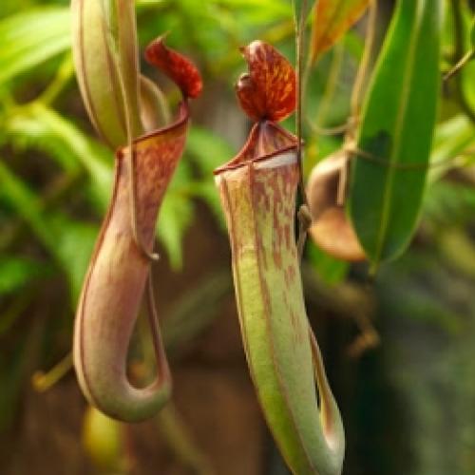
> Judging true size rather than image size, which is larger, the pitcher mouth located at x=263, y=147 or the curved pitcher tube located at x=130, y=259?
The curved pitcher tube is bigger in reality.
